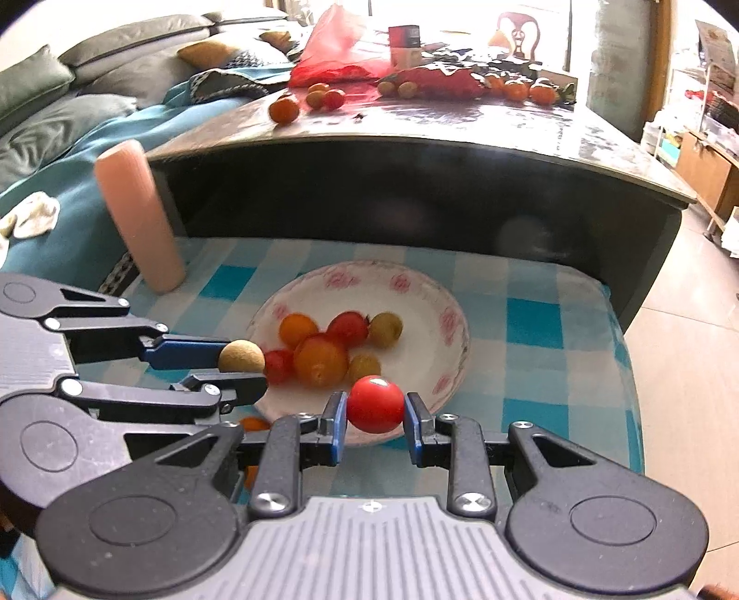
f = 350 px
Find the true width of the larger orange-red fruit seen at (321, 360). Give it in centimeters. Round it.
I'd put it at 4 cm.
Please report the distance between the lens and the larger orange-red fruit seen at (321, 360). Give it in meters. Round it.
Depth: 0.25 m.
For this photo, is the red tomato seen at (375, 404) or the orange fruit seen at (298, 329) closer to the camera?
The closer one is the red tomato.
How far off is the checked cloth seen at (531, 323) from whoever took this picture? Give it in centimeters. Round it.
I'd say 30 cm.
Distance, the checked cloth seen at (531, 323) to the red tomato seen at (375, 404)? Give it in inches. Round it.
Straight line: 9 in.
